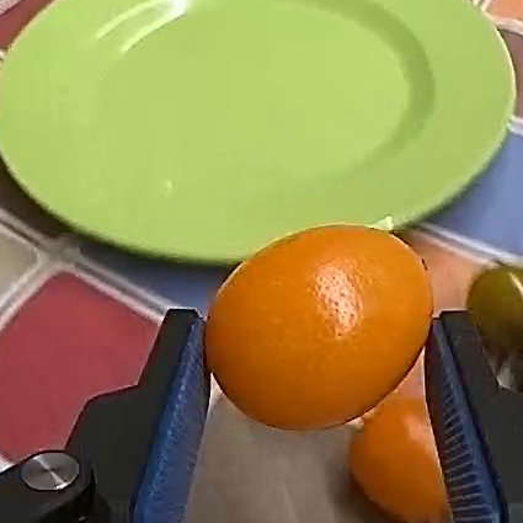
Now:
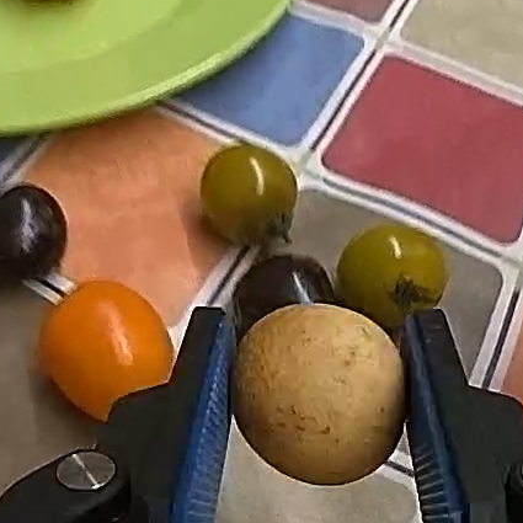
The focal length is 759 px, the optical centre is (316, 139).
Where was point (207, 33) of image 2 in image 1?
[441, 154]
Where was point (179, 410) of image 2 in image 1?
on the gripper
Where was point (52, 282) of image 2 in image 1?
hidden
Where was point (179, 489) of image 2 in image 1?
on the gripper
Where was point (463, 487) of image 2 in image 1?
on the gripper
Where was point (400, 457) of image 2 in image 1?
out of view
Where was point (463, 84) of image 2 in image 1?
out of view
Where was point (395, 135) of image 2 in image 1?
out of view
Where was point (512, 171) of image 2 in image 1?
out of view
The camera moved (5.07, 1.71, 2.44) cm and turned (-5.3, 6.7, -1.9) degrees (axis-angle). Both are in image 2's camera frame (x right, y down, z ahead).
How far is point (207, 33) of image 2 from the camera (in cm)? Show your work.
In image 1: (441, 154)
Lens distortion: small
Corrected for the turn = (441, 154) rotated by (5.3, -6.7, 1.9) degrees = (352, 87)
Parallax in x = 352 − 207 = 145 px
Pixels from centre = 352 − 316 = 36 px
Depth = (focal length × move right − pixels from centre × move ahead) ÷ parallax = (759 × 5.07 − 36 × 2.44) ÷ 145 = (3848.13 − 87.84) ÷ 145 = 3760.29 ÷ 145 = 25.9 cm
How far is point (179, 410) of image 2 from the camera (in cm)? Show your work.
In image 1: it moves with the camera, so can't triangulate
Estimated depth ≈ 9.0 cm
